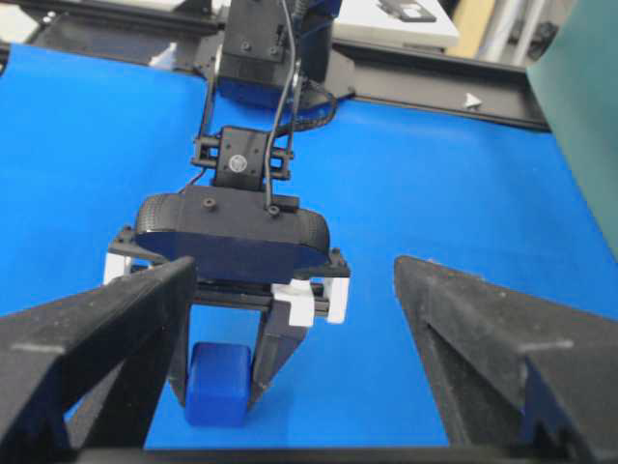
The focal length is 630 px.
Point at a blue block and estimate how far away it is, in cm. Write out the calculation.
Pixel: (219, 372)
Edge pixels: (216, 425), (219, 343)
Apparent size = √((219 − 216)² + (425 − 343)²) = 82 px
True size ≈ 5.2 cm
Distance = focal length × true size ÷ apparent size = 630 × 5.2 ÷ 82 = 40.0 cm
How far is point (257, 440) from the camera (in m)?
0.412
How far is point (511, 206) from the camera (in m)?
0.666
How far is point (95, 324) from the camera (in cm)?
9.7
